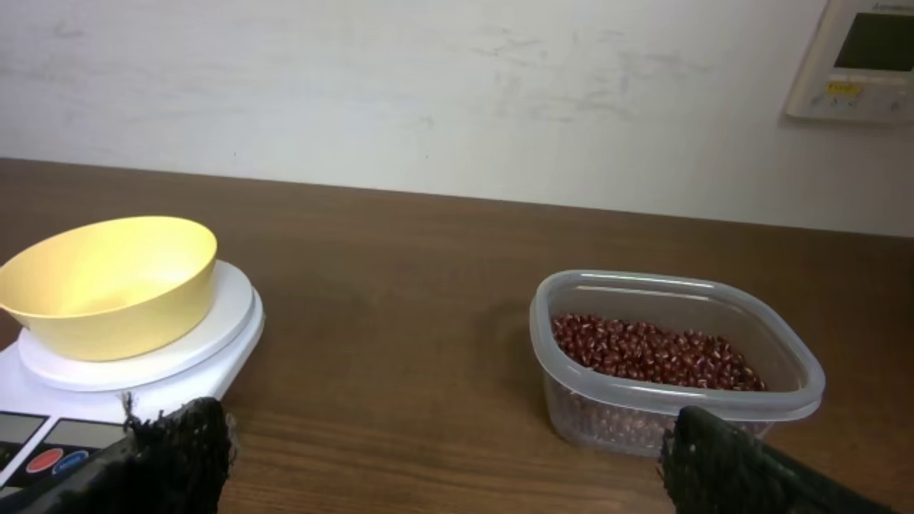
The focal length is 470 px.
In the approach direction, what's the distance between the fingertips and the pale yellow bowl near <106, 287>? -> Roughly 219 mm.
sideways move needed to align with the pale yellow bowl near <106, 287>? -> 252 mm to the left.
